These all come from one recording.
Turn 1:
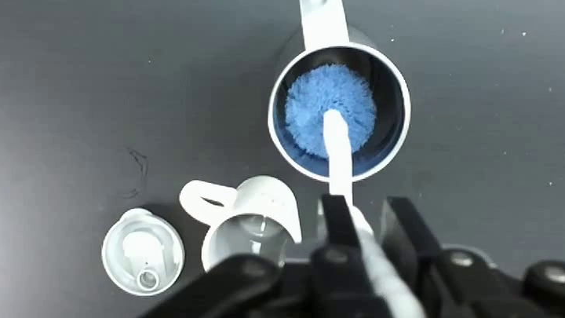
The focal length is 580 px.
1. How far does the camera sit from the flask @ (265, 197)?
509 mm
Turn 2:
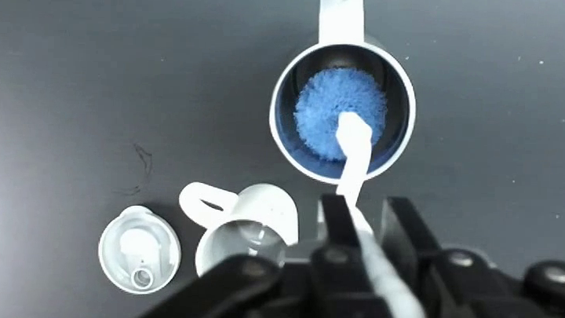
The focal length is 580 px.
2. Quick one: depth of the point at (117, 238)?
606 mm
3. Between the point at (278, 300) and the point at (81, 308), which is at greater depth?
the point at (81, 308)
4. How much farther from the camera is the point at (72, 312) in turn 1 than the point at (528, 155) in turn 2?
85 mm
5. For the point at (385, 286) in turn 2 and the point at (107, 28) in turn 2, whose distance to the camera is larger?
the point at (107, 28) in turn 2
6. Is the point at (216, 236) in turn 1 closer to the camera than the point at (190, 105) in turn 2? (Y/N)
Y
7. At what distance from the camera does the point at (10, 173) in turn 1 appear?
605 mm
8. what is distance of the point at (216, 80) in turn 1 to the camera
570 mm
